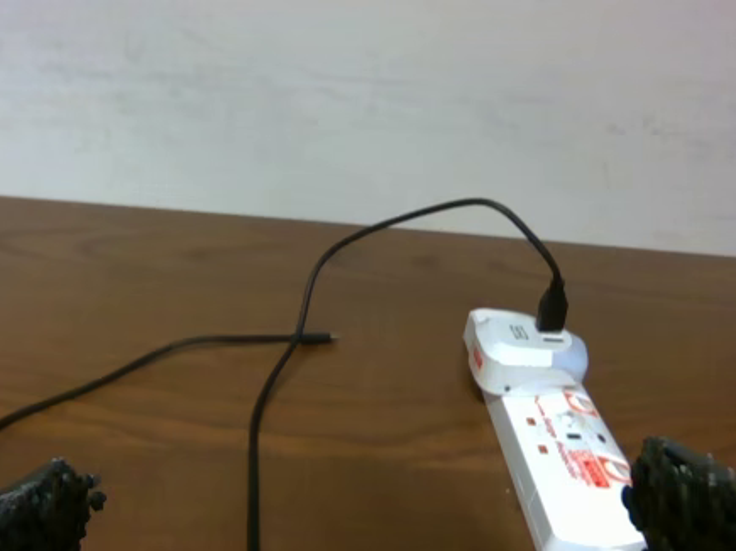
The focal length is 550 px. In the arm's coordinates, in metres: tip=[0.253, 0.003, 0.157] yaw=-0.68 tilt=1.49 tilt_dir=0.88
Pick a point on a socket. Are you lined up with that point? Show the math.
Socket: pixel (569, 457)
Going straight down, the gripper lands: below the picture
Gap right in the picture ≈ 0.134 m
Gap up in the picture ≈ 0.149 m
Picture right, in the arm's axes = (cos(yaw), sin(yaw)) = (cos(-0.68), sin(-0.68)) = (0.778, -0.629)
Picture up, in the arm's axes = (-sin(yaw), cos(yaw)) = (0.629, 0.778)
Move = gap right · picture right + gap up · picture up = 0.134 · (0.778, -0.629) + 0.149 · (0.629, 0.778) = (0.198, 0.032) m
Target = tip + move = (0.253, 0.003) + (0.198, 0.032) = (0.451, 0.035) m
Distance to move = √(0.198² + 0.032²) = 0.201 m
Lined up (within 0.02 m)? 0.201 ≥ 0.02, so no
